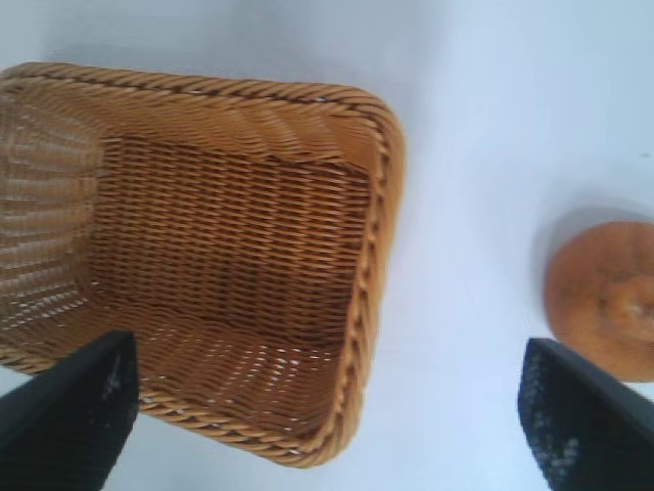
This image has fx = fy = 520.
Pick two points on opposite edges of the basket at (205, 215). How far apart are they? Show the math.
Actual size ≈ 18.7 cm
Opposite edges: (177, 423), (205, 76)
Apparent size = √((205 - 177)² + (423 - 76)²) = 348 px
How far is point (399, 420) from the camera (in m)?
0.332
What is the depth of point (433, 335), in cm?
32.4
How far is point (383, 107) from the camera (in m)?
0.245
